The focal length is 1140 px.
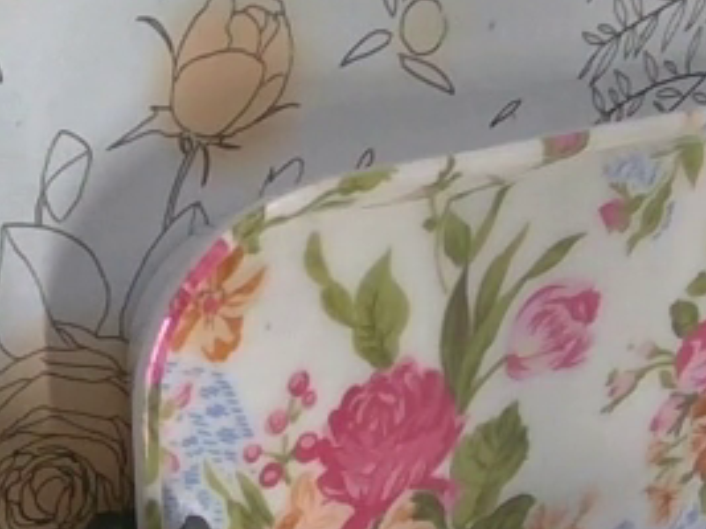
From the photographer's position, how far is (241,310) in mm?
147

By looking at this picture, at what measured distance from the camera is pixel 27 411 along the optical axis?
132 millimetres

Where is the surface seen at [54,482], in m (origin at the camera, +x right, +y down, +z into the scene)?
(-0.037, 0.027, 0.137)

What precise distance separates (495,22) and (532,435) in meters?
0.065

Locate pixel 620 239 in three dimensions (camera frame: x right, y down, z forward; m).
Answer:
(0.040, -0.003, 0.187)

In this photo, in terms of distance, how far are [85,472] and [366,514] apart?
1.87 inches

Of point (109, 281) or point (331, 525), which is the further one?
point (331, 525)

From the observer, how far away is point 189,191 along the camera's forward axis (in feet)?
0.456

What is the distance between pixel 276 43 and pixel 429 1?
0.079 ft

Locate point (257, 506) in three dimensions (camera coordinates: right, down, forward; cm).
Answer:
(-1.3, 3.4, 15.6)

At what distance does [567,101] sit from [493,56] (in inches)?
0.67

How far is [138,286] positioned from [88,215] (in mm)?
12

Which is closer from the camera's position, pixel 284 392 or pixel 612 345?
pixel 284 392

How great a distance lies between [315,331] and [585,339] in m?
0.054

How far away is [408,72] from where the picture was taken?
0.511ft

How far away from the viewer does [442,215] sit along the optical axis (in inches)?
6.43

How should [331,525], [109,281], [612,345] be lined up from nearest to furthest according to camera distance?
[109,281], [331,525], [612,345]

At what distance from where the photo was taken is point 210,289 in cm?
14.2

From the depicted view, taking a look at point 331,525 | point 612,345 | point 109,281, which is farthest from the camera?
point 612,345

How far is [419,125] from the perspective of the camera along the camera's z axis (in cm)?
15.9

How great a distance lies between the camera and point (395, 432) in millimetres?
168

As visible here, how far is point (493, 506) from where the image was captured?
186mm
